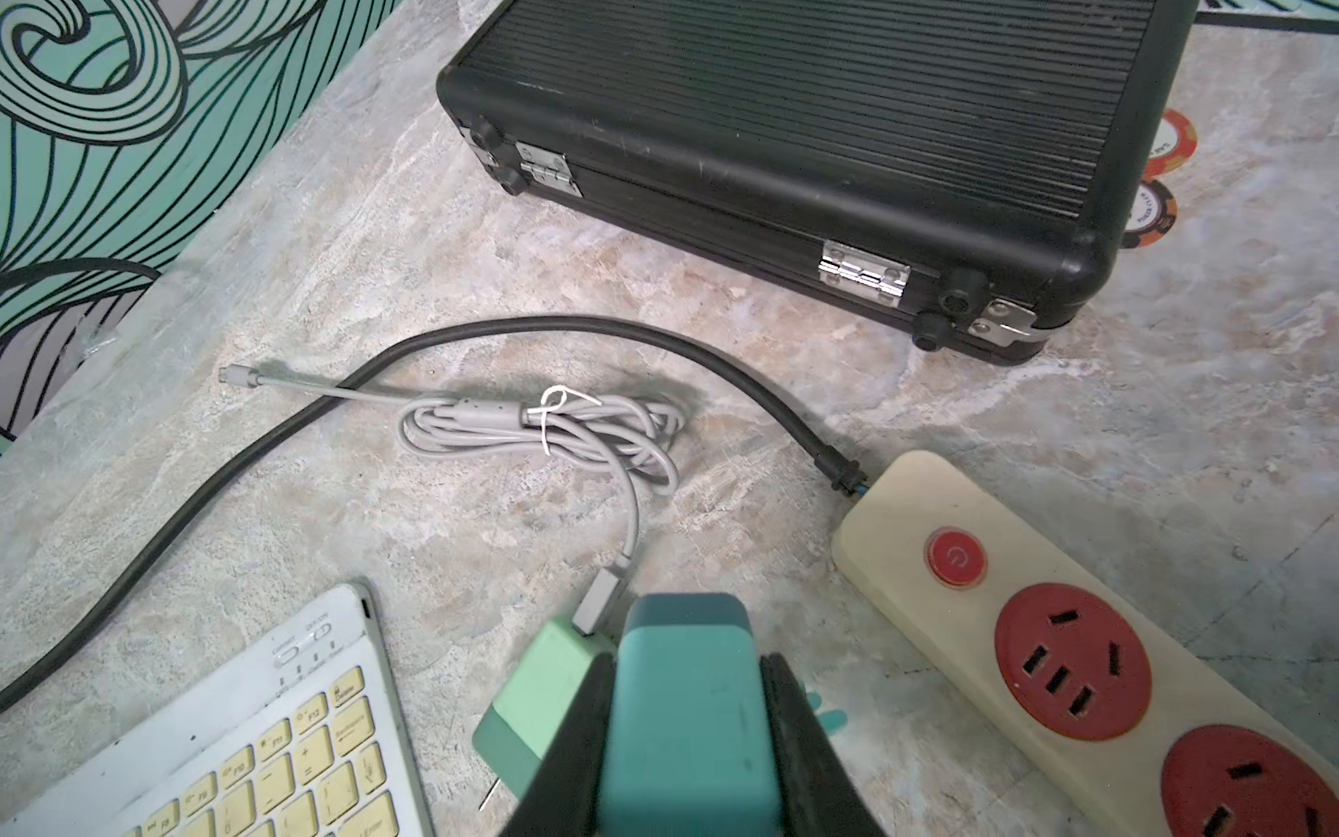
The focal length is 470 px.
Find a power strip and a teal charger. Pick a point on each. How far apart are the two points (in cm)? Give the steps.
Power strip: at (890, 507), depth ≈ 15.5 cm
Teal charger: at (681, 667), depth ≈ 7.7 cm
Difference in the image plane ≈ 7.0 cm
Depth difference = 15.5 - 7.7 = 7.8 cm
Distance = sqrt(difference in the image plane^2 + depth difference^2) = sqrt(7.0^2 + 7.8^2) = 10.5 cm
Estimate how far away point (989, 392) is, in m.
0.191
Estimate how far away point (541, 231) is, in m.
0.269
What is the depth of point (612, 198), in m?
0.228
